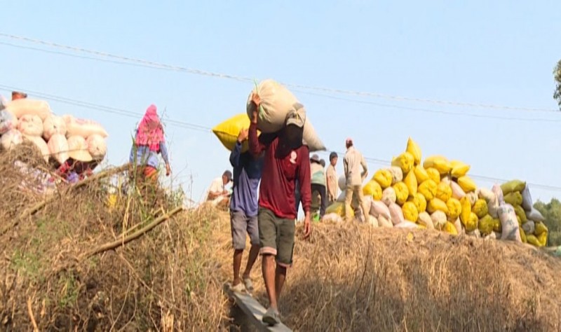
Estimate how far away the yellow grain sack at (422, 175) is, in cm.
1328.1
